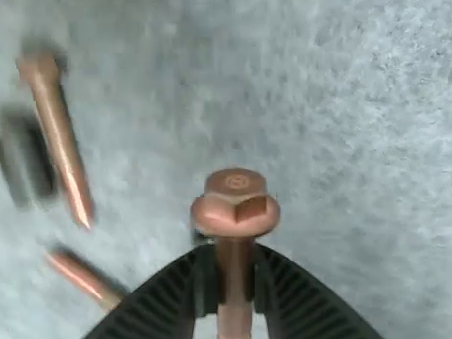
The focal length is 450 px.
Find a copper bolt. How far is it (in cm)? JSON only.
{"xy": [38, 70], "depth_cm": 17.2}
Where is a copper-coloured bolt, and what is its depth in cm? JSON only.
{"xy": [72, 268], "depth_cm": 20.4}
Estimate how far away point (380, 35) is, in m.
0.174
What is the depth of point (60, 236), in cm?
20.8
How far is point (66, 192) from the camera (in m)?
0.193
